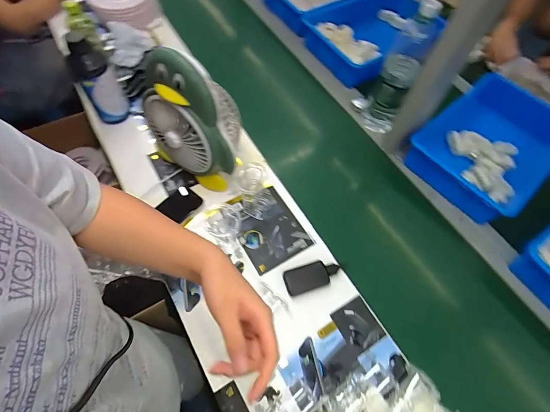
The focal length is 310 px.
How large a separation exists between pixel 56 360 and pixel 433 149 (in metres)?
0.778

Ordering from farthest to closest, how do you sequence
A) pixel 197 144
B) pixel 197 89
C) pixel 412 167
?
pixel 412 167
pixel 197 144
pixel 197 89

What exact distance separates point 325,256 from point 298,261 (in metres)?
0.059

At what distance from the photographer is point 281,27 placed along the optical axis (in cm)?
109.3

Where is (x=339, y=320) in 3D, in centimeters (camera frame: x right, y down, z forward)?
(13.0, 23.0, 62.5)

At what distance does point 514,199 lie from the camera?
75.6 cm

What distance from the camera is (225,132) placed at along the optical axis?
62.8 cm

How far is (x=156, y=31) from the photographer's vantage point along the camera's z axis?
1022mm

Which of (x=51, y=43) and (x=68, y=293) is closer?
(x=68, y=293)

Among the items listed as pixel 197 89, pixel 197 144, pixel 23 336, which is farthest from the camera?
pixel 197 144

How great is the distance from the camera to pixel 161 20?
40.38 inches

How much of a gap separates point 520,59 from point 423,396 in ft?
3.054

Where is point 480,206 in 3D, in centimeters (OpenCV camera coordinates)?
(46.4, 0.1, 70.3)

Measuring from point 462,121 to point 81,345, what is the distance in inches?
39.35

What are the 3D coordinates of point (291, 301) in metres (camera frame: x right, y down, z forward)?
(0.033, 0.194, 0.630)

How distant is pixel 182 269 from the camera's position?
1.163 ft

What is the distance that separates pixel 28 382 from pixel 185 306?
0.417m

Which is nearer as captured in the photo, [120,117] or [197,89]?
[197,89]

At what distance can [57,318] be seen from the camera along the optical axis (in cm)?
24.6

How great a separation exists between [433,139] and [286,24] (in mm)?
658

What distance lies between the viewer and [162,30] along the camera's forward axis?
1032 mm

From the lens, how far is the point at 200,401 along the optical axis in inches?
44.50

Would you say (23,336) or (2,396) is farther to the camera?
(23,336)
